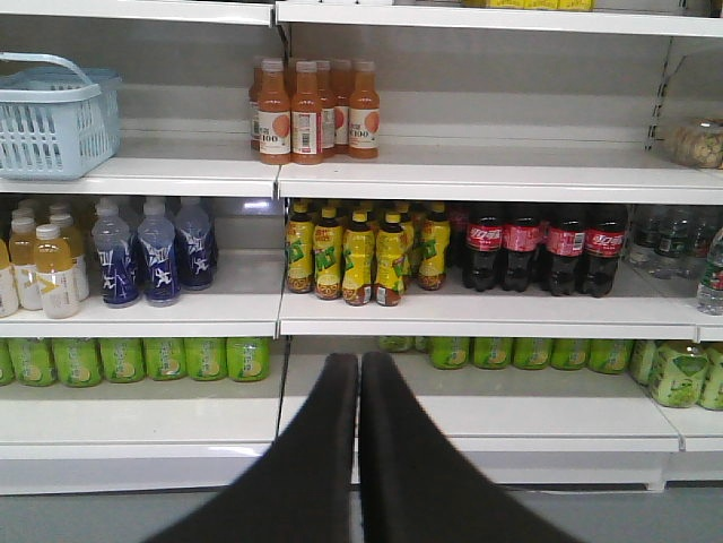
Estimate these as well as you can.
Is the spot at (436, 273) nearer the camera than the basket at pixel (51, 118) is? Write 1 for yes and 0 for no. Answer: 0
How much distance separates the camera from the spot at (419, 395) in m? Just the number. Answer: 1.34
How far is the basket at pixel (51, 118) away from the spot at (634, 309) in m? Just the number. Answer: 1.21
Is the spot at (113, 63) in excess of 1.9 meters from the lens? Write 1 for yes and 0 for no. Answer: 0
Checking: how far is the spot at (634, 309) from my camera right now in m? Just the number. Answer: 1.25
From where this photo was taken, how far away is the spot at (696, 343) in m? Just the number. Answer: 1.30
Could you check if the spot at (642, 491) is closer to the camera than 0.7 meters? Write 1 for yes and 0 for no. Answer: 0
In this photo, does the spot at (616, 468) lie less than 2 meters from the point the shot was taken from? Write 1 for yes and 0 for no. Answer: 1
